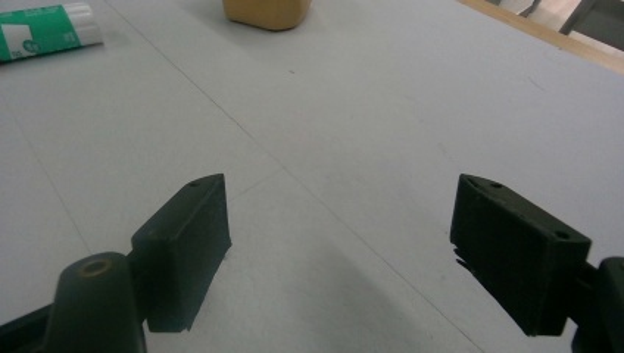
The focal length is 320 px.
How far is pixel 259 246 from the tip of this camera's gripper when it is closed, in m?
0.049

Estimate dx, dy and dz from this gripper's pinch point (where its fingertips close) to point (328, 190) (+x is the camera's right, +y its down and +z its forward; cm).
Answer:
(0.0, 0.1, 5.3)

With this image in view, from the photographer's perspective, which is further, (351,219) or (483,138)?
(483,138)

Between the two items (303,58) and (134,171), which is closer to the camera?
(134,171)

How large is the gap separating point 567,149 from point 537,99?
5.3cm

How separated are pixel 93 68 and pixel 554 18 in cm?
231.0

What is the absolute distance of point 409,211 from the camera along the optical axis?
0.535ft

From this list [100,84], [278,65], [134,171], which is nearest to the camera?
[134,171]

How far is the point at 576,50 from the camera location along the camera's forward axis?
1.084 feet

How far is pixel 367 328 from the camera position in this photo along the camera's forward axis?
12.5 cm

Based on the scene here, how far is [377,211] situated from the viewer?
161mm

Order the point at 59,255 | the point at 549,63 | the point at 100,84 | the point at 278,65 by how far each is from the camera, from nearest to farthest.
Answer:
the point at 59,255 → the point at 100,84 → the point at 278,65 → the point at 549,63

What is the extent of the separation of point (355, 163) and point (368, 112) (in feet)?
0.156

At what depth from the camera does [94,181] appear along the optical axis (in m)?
0.152

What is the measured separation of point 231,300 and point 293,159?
0.080 metres

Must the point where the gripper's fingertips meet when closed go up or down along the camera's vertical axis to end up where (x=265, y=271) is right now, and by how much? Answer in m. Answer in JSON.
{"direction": "down", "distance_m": 0.033}

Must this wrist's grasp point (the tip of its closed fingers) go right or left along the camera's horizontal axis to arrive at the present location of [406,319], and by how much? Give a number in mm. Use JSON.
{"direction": "right", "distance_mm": 30}

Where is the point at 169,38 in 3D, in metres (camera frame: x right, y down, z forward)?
(-0.105, -0.102, 0.237)

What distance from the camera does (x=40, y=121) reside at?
6.78 inches

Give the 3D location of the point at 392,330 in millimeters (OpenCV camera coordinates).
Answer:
(32, 61, 125)

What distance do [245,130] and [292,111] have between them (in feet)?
0.111

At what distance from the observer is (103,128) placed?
0.174m

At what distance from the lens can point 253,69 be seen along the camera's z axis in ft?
0.735

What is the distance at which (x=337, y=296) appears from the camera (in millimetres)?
131

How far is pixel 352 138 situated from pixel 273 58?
0.094m

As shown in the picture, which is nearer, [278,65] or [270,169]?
[270,169]

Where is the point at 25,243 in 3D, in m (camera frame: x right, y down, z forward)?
(-0.117, 0.028, 0.130)
